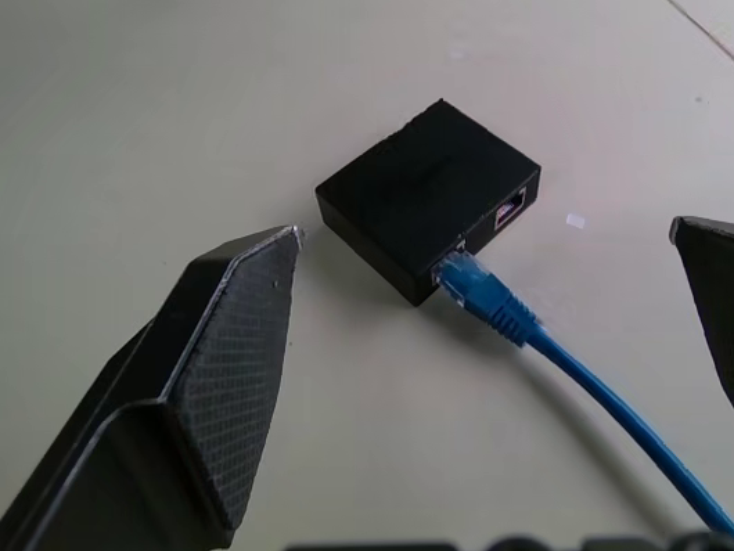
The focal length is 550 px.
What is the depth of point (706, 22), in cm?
24.4
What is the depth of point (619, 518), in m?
0.129
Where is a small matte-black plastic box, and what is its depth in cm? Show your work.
Location: (435, 190)
Edges: (358, 254), (493, 134)
Size in the image = √((493 − 358)² + (254 − 134)²) = 181 px
Real size ≈ 6.0 cm
Depth = focal length × real size ÷ size in the image = 550 × 6.0 ÷ 181 = 18.2 cm
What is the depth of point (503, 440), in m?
0.142
